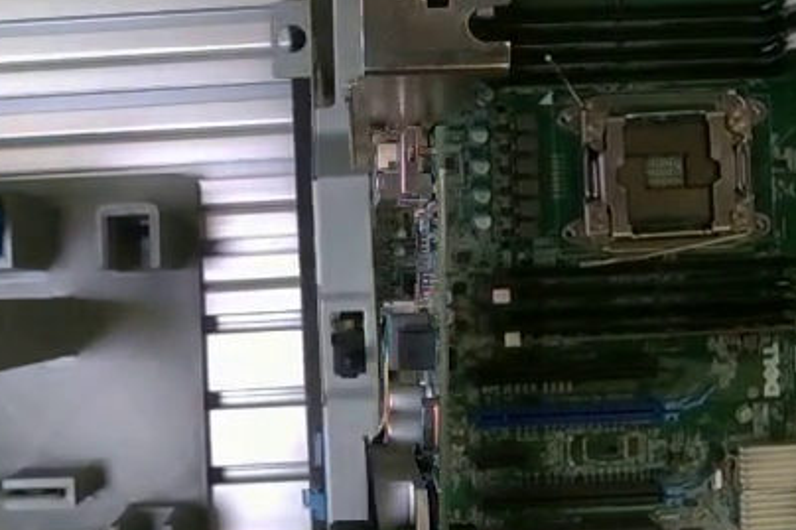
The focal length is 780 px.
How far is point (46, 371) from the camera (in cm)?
39.6
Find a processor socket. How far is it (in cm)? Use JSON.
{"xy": [666, 156], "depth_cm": 37.6}
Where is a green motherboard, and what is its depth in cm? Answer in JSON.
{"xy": [692, 221], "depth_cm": 37.6}
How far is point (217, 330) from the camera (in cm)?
40.1
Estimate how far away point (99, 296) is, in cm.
39.6
